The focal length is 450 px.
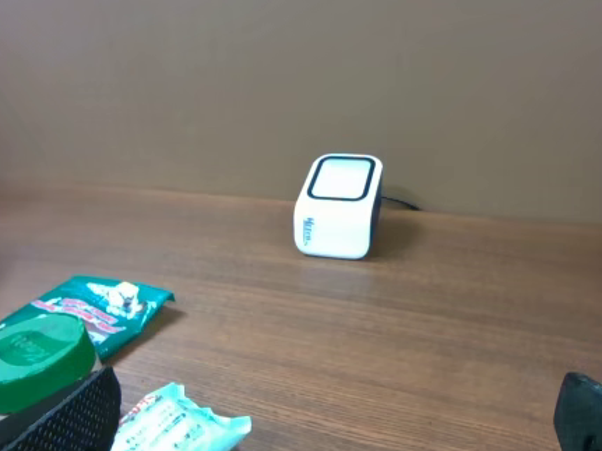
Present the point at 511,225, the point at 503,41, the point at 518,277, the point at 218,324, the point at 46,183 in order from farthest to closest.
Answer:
the point at 46,183 > the point at 511,225 > the point at 503,41 > the point at 518,277 > the point at 218,324

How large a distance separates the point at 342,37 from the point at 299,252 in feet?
0.912

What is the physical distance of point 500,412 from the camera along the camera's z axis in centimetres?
30.8

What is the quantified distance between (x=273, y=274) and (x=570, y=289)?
31.0 centimetres

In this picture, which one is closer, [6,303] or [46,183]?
[6,303]

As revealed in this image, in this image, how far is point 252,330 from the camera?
1.375 feet

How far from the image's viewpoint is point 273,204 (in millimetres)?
691

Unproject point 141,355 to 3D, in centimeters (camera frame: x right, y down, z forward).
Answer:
(-13.6, 11.2, 40.0)

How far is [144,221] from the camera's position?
26.43 inches

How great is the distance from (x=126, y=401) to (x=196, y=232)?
0.298m

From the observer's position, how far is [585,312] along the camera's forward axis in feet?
1.312

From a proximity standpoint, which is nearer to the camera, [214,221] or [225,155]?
[214,221]

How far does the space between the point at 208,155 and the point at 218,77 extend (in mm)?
124

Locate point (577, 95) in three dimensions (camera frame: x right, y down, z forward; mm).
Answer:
(323, -152, 503)

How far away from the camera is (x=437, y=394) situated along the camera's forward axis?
32.8 centimetres

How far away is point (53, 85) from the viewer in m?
0.773

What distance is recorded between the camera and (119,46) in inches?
27.40

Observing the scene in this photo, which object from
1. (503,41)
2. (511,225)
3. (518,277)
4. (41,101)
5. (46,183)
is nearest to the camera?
(518,277)

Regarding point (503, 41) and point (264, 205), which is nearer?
point (503, 41)

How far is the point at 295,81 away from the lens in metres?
0.622

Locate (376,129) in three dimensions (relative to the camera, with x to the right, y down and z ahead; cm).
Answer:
(10.3, -13.1, 60.9)

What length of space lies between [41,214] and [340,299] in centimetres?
52.9

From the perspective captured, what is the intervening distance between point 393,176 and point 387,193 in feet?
0.090
